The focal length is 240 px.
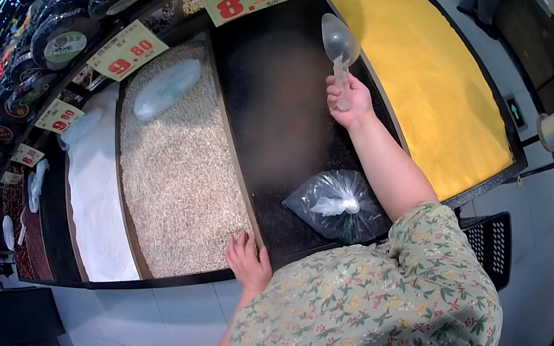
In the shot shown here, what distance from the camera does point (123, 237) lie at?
63.7 cm

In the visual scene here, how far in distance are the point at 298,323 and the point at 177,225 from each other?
1.464 feet

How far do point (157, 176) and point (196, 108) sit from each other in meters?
0.222

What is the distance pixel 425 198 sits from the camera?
351 mm

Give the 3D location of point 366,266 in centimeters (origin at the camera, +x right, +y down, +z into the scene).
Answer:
(11.6, 12.4, 28.1)

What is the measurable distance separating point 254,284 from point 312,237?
6.67 inches

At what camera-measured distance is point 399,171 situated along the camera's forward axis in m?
0.363

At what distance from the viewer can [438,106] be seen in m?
0.440

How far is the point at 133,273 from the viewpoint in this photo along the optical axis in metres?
0.623

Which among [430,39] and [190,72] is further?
[190,72]

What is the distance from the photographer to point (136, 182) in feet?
2.028

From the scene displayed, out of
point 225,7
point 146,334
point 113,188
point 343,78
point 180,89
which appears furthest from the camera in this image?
point 146,334

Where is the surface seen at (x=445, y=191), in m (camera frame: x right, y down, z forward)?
(0.418, 0.048, 0.481)

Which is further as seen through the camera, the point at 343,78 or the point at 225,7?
the point at 225,7

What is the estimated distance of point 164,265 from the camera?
62.7 cm

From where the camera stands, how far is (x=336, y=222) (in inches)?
18.36

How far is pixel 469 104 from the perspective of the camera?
40.8 centimetres

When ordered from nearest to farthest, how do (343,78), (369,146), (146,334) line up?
(369,146)
(343,78)
(146,334)

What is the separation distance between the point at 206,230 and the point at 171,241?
11.8 cm

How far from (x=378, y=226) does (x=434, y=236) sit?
0.204 m

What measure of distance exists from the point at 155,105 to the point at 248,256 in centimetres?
47.3

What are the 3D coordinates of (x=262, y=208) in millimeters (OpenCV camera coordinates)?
(-32, 81, 546)
